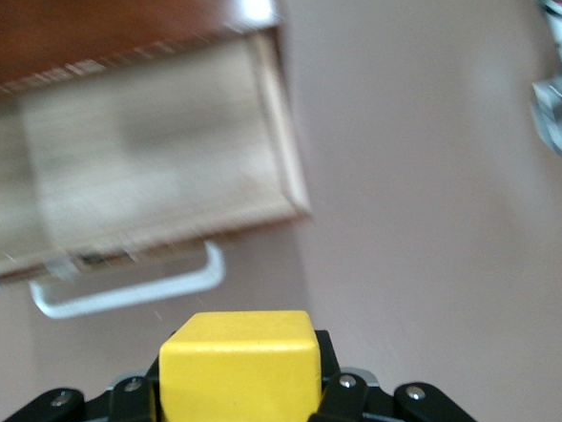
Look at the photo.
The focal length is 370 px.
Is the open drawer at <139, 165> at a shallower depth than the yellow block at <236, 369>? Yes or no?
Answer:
No
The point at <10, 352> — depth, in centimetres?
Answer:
~45.0 cm
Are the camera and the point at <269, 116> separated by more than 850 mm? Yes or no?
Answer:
No
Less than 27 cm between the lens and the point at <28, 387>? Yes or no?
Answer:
No
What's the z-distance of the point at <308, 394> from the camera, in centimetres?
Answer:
~11.2 cm
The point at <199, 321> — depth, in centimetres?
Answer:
~14.2 cm
